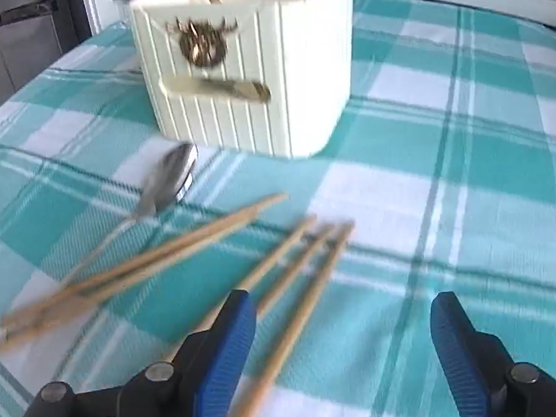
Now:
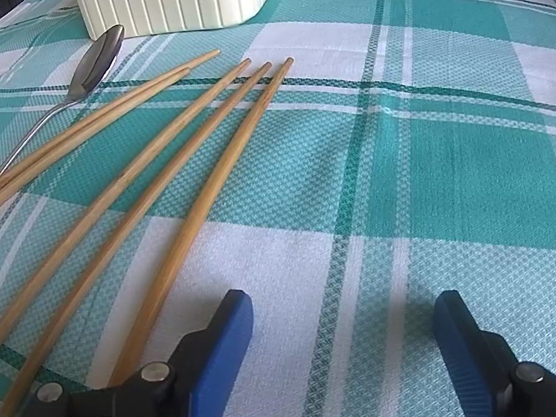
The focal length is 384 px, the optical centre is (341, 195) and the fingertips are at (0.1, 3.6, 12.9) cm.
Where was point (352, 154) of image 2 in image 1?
[395, 339]
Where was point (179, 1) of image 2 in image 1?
[251, 126]
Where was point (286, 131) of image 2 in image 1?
[344, 307]
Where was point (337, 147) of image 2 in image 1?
[384, 331]
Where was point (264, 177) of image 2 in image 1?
[321, 351]
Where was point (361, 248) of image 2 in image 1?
out of view
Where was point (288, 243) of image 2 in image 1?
[335, 415]
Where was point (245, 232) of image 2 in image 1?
[303, 401]
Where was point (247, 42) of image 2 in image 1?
[314, 185]
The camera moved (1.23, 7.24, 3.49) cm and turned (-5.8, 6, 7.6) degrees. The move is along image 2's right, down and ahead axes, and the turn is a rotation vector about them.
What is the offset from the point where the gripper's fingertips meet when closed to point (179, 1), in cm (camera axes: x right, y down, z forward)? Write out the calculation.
In image 1: (251, 126)
Lens distortion: too large to triangulate
Depth by eye ≈ 23.4 cm
Right of the camera ≈ -11.7 cm
Down from the camera ≈ -14.1 cm
From the fingertips = (right, down, depth) - fingertips = (-11.7, -14.1, 23.4) - (0.1, 3.6, 12.9) = (-11.8, -17.7, 10.5) cm
Between the fingers? no
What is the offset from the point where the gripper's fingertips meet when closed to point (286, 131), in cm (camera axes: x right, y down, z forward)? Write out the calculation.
In image 1: (344, 307)
Lens distortion: small
Without the rotation = (344, 307) rotated by (5.8, -6, -7.6) degrees = (316, 268)
Shift in y = 268 - 131 = 137 px
Pixels from centre = 268 - 195 = 73 px
Depth = (focal length · move down - pixels from centre · move ahead) / shift = (384 · 7.24 - 73 · 3.49) / 137 = (2780.16 - 254.77) / 137 = 2525.39 / 137 = 18.4 cm
Right of the camera = (x - centre x) · depth / focal length = (286 - 341) · 18.4 / 384 = -2.6 cm
Down from the camera = (y - centre y) · depth / focal length = (131 - 195) · 18.4 / 384 = -3.1 cm
From the fingertips = (right, down, depth) - fingertips = (-2.6, -3.1, 18.4) - (0.1, 3.6, 12.9) = (-2.7, -6.7, 5.5) cm
Between the fingers? no
